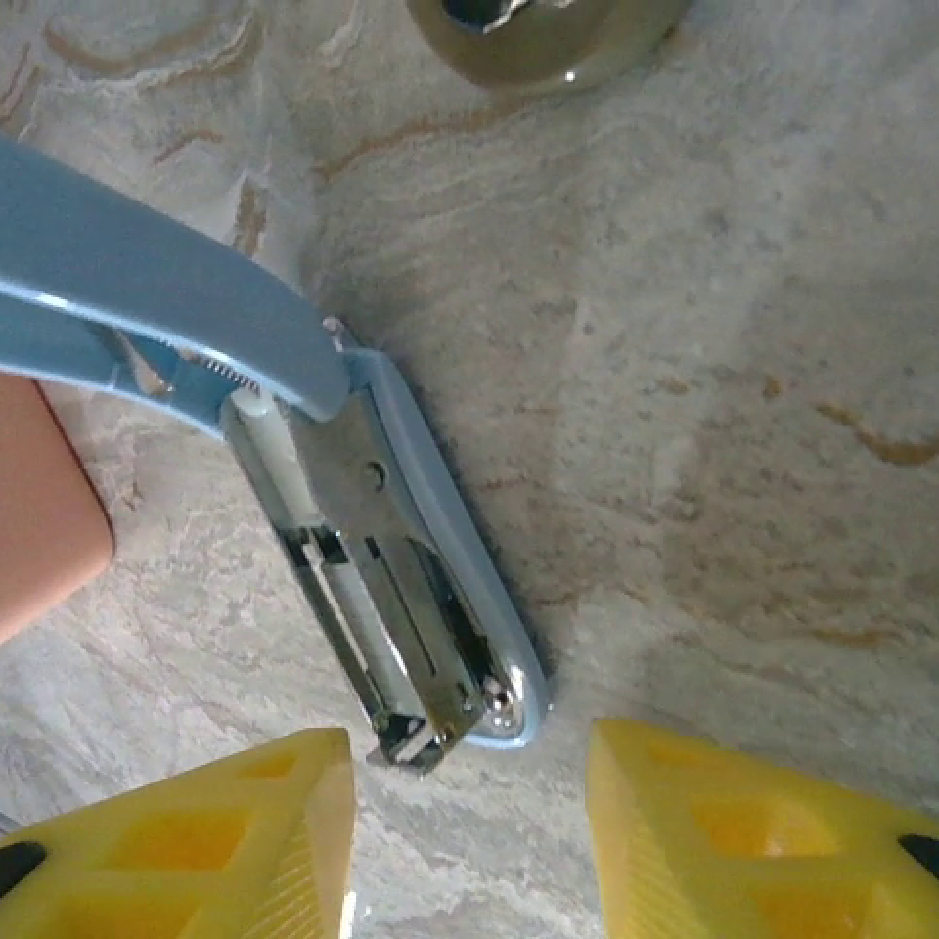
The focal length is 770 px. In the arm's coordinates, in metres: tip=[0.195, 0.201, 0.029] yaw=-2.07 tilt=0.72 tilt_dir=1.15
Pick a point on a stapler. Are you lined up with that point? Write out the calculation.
Stapler: pixel (402, 587)
Going straight down, the gripper lands at: (530, 702)
Error right in the picture ≈ -0.014 m
Error up in the picture ≈ 0.017 m
Picture right, in the arm's axes = (cos(yaw), sin(yaw)) = (cos(-2.07), sin(-2.07)) = (-0.479, -0.878)
Picture up, in the arm's axes = (-sin(yaw), cos(yaw)) = (0.878, -0.479)
Move = error right × picture right + error up × picture up = -0.014 × (-0.479, -0.878) + 0.017 × (0.878, -0.479) = (0.022, 0.004) m
New position = tip + move = (0.195, 0.201) + (0.022, 0.004) = (0.217, 0.205) m
Distance to move = √(0.022² + 0.004²) = 0.022 m
Lined up (within 0.02 m)? 0.022 ≥ 0.02, so no
